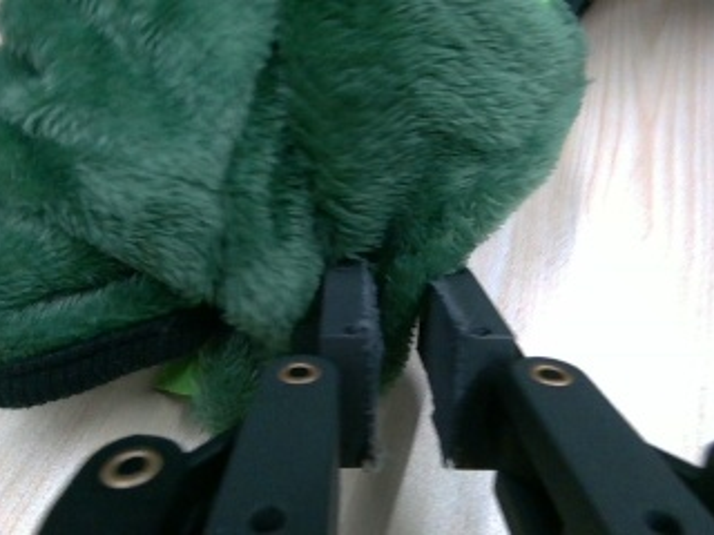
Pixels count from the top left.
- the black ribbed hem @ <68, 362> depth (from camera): 8.0 cm
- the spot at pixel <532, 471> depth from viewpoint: 6.4 cm
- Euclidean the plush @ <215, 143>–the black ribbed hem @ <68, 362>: 4.4 cm
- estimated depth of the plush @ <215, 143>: 8.2 cm
